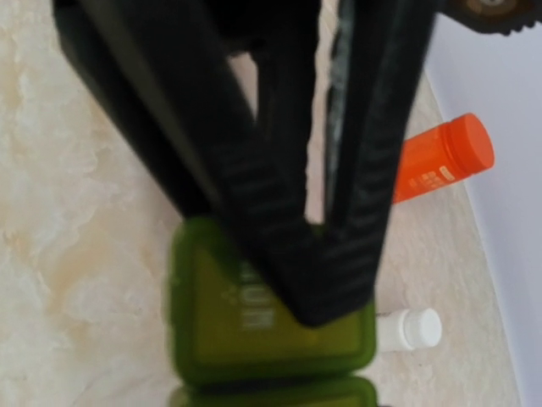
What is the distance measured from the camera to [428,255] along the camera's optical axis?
17.15 inches

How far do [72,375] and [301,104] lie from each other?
179 millimetres

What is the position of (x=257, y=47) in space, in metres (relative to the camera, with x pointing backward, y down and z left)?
(-0.107, -0.040, 0.002)

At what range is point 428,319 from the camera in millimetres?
304

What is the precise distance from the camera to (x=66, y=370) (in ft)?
0.650

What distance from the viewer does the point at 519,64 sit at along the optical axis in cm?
50.9

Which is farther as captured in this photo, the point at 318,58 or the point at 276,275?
the point at 318,58

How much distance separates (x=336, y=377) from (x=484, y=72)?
0.590 metres

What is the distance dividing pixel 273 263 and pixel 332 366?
0.025 metres

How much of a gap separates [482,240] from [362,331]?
56.9 centimetres

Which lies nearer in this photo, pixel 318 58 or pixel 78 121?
pixel 78 121

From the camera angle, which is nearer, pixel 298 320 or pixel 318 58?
pixel 298 320

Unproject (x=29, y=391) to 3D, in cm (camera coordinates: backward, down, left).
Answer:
(-18.4, 9.1, 11.5)

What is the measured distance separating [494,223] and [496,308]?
117 mm

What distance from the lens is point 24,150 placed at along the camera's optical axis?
215 mm

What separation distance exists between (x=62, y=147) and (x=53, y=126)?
0.014m

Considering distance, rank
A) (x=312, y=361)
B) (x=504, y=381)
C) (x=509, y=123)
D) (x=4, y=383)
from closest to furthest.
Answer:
(x=312, y=361), (x=4, y=383), (x=504, y=381), (x=509, y=123)

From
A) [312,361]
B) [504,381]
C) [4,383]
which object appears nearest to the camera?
[312,361]

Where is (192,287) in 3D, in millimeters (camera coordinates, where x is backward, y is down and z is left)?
(-68, 13, 12)

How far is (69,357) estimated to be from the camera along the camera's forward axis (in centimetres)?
20.1

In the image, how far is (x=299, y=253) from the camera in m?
0.067

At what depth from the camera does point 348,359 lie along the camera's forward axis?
0.077 metres

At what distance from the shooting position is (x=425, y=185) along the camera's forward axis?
14.63 inches
